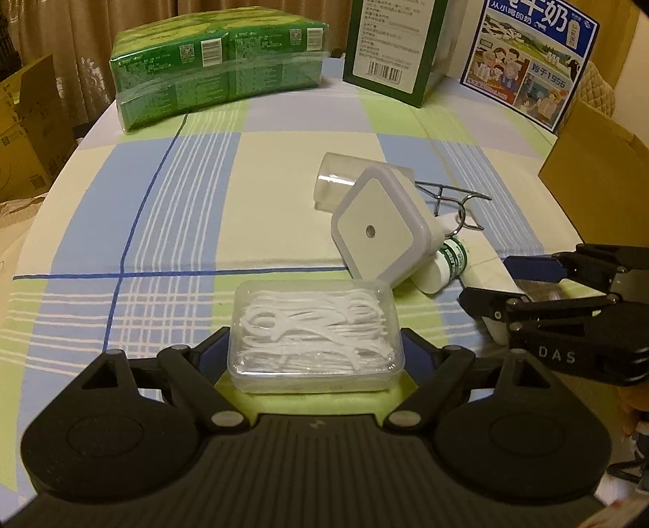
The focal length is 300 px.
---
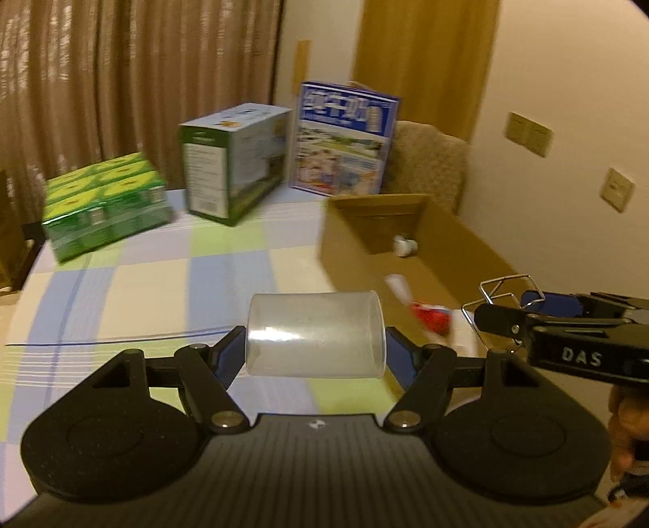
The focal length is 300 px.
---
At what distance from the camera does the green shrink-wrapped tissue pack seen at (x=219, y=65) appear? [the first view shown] Approximately 27.8 centimeters.
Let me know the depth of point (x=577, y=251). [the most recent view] That's 61.3 centimeters.
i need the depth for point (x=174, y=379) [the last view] 8.7 centimeters.
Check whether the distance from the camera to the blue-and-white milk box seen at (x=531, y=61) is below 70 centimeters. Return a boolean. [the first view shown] true
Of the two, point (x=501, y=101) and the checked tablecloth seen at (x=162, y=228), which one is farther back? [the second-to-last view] Point (x=501, y=101) is deeper.
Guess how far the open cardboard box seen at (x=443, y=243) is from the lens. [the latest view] The open cardboard box seen at (x=443, y=243) sits about 52.2 centimeters away.
